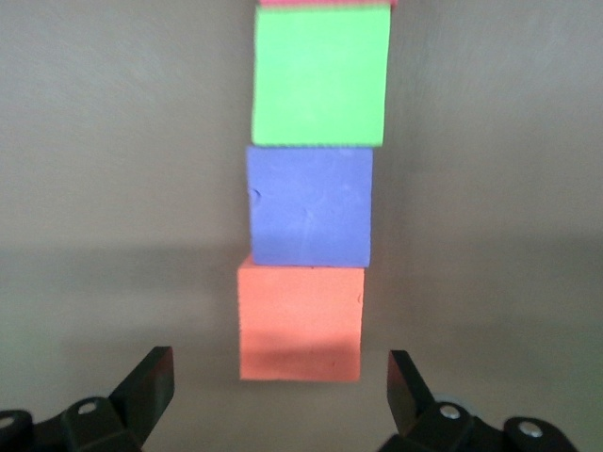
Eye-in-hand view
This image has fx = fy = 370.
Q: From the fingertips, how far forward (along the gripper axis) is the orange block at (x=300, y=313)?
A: That'd be 0.6 inches.
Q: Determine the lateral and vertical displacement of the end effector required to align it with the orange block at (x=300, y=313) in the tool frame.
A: It's 0.3 inches to the right and 0.8 inches up in the gripper's frame.
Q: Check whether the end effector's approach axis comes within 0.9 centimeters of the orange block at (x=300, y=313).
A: nope
